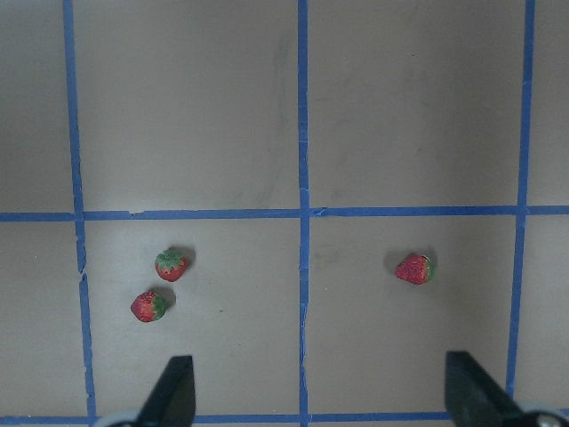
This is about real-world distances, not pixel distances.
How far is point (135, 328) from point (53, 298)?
96 mm

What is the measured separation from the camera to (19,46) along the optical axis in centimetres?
42.3

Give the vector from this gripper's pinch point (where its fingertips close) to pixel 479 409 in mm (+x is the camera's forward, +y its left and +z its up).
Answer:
(-41, -44, 1)

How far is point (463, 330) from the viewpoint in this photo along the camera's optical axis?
1.535ft

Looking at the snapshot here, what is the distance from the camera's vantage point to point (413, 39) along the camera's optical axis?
1.399ft

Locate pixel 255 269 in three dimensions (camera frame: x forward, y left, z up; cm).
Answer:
(45.7, 3.3, -6.1)

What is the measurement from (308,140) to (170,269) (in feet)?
0.65

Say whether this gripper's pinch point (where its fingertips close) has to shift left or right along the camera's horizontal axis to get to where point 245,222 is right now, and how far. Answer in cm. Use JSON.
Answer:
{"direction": "left", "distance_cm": 5.6}

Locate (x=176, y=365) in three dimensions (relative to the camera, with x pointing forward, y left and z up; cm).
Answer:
(13.9, 3.7, -5.0)

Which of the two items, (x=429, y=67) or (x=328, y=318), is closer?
(x=429, y=67)

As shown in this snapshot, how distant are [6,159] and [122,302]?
0.20 meters

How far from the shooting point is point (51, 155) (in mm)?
438

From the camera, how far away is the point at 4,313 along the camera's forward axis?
0.46 meters

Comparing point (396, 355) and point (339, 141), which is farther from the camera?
point (396, 355)

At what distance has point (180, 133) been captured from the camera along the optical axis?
0.44 m

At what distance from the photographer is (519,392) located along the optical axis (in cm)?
47.7

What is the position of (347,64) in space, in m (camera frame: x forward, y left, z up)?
(0.429, -0.064, 0.156)

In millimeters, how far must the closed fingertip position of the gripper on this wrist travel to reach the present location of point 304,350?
323

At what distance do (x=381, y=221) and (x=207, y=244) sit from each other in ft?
0.63

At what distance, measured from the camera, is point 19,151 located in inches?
17.19

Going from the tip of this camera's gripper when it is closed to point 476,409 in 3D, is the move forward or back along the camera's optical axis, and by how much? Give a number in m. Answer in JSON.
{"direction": "back", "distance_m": 0.038}

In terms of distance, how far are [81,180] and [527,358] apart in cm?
53.7

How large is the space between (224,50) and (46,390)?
16.91 inches

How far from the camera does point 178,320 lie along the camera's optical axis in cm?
46.4

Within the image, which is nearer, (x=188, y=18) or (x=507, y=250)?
(x=188, y=18)
